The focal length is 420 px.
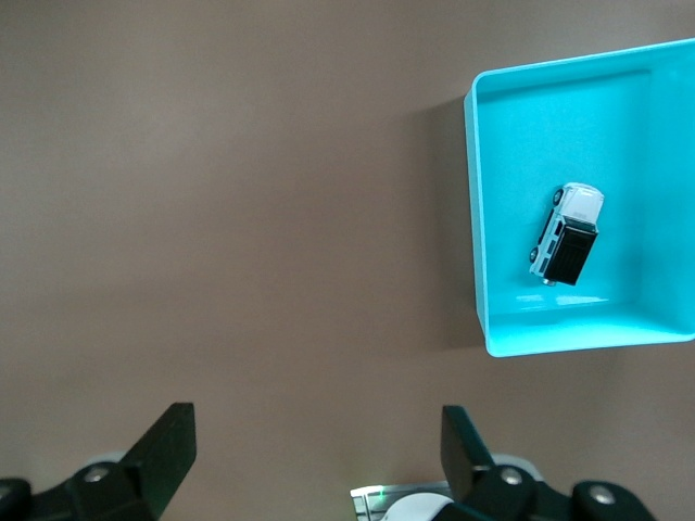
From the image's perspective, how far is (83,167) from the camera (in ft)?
1.899

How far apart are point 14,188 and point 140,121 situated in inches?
8.65

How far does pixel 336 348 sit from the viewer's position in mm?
625

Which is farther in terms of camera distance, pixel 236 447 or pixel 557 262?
pixel 236 447

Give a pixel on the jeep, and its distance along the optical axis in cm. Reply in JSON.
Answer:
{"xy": [567, 233], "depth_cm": 50.4}

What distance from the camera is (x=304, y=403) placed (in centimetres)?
65.5

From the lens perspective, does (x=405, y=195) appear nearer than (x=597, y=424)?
Yes

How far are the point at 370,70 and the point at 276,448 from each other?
58.5 centimetres

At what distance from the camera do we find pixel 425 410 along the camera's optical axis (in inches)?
25.31

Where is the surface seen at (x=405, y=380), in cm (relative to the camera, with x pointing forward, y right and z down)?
(63.1, 8.3, 17.8)

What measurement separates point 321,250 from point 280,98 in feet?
0.674

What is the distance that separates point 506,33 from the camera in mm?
496

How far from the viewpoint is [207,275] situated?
60.8 centimetres

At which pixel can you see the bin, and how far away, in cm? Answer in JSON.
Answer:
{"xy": [475, 217], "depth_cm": 51.1}

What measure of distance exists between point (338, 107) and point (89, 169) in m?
0.357

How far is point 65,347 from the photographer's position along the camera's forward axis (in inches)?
25.99

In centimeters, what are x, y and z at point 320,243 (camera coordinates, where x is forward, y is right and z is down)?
(58.3, -4.0, -2.6)

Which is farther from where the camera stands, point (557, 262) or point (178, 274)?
point (178, 274)

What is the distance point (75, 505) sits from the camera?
0.095 m
